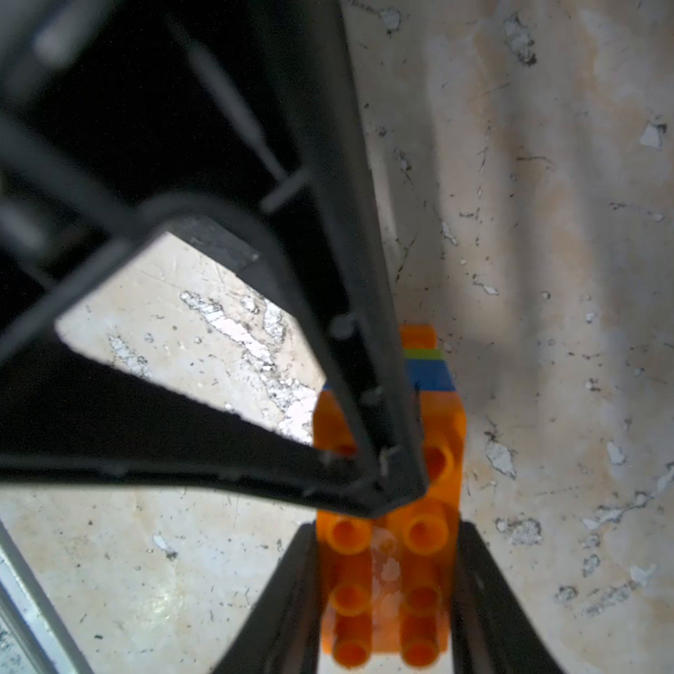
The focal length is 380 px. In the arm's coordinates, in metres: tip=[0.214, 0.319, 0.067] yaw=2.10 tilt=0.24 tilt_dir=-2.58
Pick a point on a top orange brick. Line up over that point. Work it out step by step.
Top orange brick: pixel (426, 531)
Where the gripper would land: (375, 544)
Offset right in the image ≈ 0.010 m
Offset up in the image ≈ 0.014 m
Image right, in the arm's axes = (cos(yaw), sin(yaw)) = (cos(2.10), sin(2.10)) = (-0.505, 0.863)
Image up, in the arm's axes = (-sin(yaw), cos(yaw)) = (-0.863, -0.505)
Move = offset right × image right + offset up × image up = 0.010 × (-0.505, 0.863) + 0.014 × (-0.863, -0.505) = (-0.017, 0.002) m
Goal = tip + move = (0.214, 0.319) + (-0.017, 0.002) = (0.197, 0.321) m
Length of the move = √((-0.017)² + 0.002²) = 0.017 m
Lined up to begin with (within 0.02 m)? 0.017 < 0.02, so yes
